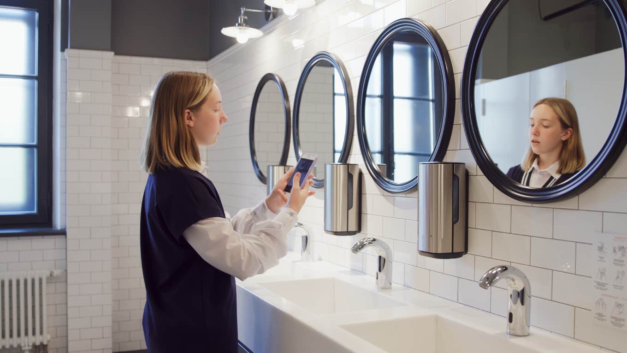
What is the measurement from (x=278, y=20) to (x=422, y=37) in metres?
1.44

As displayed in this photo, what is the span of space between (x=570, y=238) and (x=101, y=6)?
3936 mm

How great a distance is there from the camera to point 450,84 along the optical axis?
1884 millimetres

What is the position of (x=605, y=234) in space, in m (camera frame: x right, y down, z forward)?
(0.73, 0.14, 1.36)

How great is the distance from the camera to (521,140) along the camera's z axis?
158 centimetres

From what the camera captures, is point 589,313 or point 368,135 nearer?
point 589,313

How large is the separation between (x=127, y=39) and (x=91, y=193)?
1339 millimetres

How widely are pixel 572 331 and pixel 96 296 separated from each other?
3656mm

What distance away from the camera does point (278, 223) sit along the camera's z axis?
1563 millimetres

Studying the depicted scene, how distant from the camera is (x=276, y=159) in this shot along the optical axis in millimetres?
3391

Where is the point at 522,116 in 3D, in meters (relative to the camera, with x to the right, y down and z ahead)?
(0.60, -0.17, 1.58)

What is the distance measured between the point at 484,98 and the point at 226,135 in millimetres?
2878

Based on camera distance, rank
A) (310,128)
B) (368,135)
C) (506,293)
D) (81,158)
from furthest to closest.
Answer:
(81,158), (310,128), (368,135), (506,293)

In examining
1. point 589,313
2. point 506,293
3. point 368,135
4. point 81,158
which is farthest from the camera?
point 81,158

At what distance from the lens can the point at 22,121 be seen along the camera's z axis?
452 centimetres

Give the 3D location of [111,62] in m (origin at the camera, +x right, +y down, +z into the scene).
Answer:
(-1.64, -0.93, 4.44)

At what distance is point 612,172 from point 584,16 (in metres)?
0.41

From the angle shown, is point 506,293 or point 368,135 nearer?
point 506,293

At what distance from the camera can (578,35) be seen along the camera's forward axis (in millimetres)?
1422

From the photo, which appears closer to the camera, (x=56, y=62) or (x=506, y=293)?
(x=506, y=293)

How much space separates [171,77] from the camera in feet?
5.22

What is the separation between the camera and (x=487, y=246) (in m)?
1.73

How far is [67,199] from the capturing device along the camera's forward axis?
4184 mm
